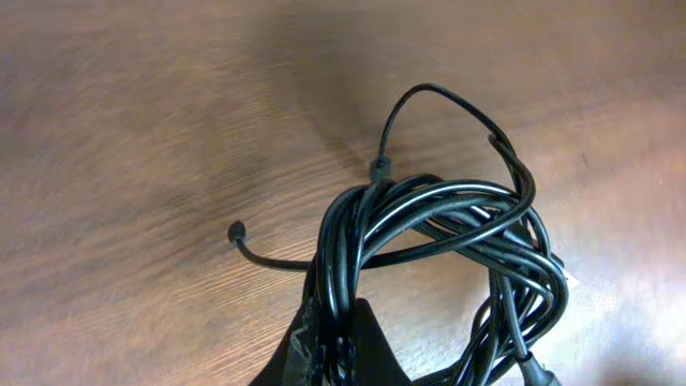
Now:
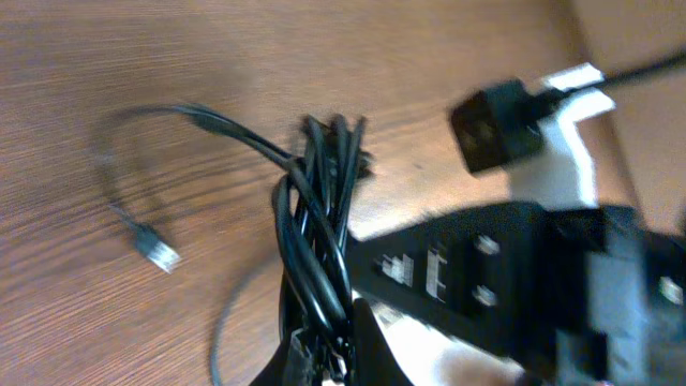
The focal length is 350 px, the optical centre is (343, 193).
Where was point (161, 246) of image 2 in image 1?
hidden
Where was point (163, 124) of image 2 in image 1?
[373, 102]
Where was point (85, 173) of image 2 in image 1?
[318, 140]
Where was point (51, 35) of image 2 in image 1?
[299, 25]
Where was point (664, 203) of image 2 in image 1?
out of view
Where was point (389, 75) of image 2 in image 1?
[560, 62]
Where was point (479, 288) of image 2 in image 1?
out of view
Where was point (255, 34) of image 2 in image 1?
[444, 22]
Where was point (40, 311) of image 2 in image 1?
[288, 250]
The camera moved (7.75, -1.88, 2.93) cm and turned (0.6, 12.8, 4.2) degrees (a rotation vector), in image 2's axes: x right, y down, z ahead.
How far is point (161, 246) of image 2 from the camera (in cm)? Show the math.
Match in image 1: hidden, so can't triangulate
Depth by eye: about 21.6 cm
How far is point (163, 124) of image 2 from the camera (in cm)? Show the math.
Match in image 1: (373, 102)
Lens distortion: small
Without the rotation = (373, 102) rotated by (-0.6, -12.8, -4.2) degrees = (288, 106)
Disparity in x = 288 - 163 = 125 px
Pixels from centre = 288 - 343 = -55 px
Depth = (focal length * move right - pixels from centre * move ahead) / disparity = (350 * 7.75 - (-55) * 2.93) / 125 = (2712.5 - (-161.15)) / 125 = 2873.65 / 125 = 23.0 cm
